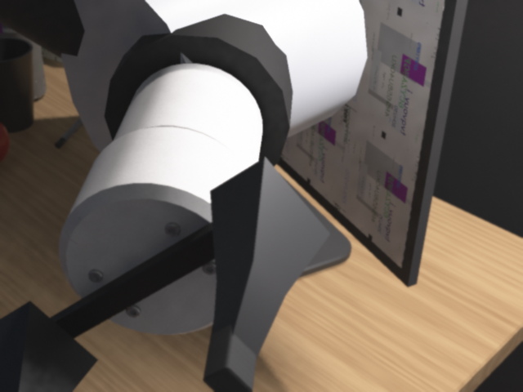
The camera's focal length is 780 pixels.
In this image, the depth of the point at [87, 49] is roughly 37.3 cm.
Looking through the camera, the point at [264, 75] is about 32.5 cm away.
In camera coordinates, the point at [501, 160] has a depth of 109.5 cm.
